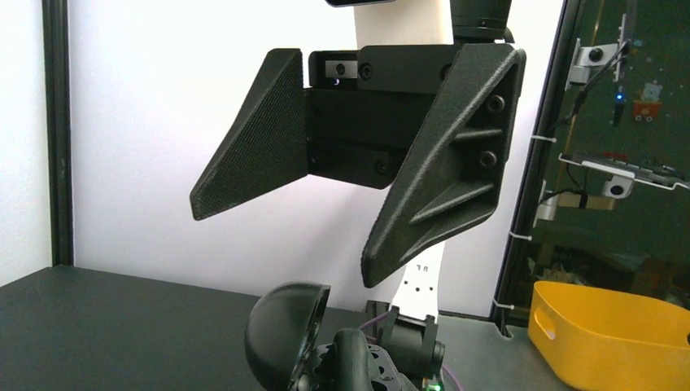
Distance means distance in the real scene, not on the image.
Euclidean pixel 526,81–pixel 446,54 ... 67.3 cm.
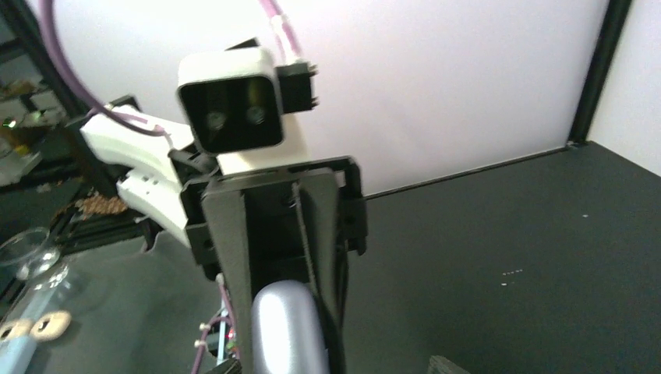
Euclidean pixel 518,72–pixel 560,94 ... 14.0 cm.
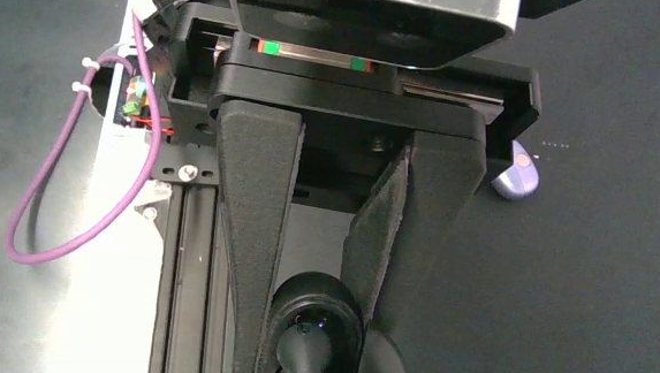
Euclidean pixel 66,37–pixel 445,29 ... 49.9 cm.
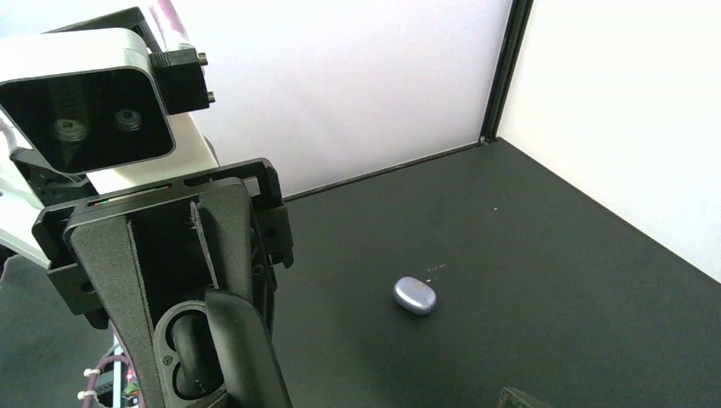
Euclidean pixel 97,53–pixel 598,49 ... 77.8 cm.
